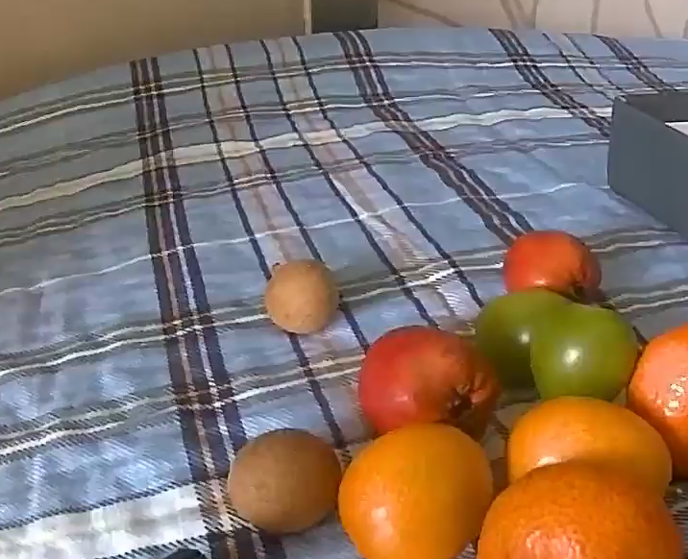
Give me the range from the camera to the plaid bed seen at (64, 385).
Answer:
Approximately 21.7 centimeters
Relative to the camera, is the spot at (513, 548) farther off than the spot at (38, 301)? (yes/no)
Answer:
No
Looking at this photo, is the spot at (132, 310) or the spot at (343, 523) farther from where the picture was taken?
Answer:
The spot at (132, 310)
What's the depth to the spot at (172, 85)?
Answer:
Approximately 41.3 centimeters
